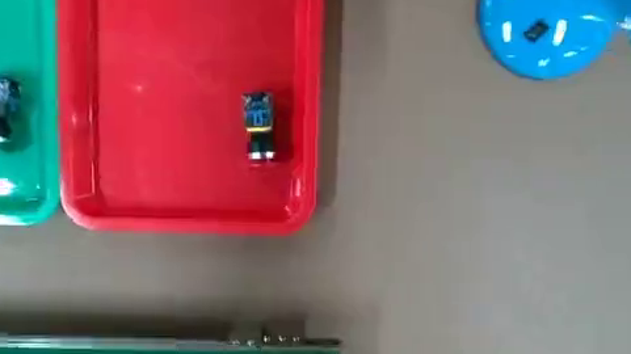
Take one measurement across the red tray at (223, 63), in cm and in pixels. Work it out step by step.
Real size ≈ 26.1 cm
Endpoints: (61, 62), (320, 64)
Apparent size = sqrt((320 - 61)^2 + (64 - 62)^2) = 259 px
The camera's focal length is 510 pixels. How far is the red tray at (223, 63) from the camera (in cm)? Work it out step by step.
Distance from the camera = focal length * real size / apparent size = 510 * 26.1 / 259 = 51.4 cm
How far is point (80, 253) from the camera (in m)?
0.559
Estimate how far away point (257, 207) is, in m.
0.548
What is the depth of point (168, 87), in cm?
53.6
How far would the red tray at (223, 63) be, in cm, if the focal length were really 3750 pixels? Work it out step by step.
Distance from the camera = focal length * real size / apparent size = 3750 * 26.1 / 259 = 377.9 cm
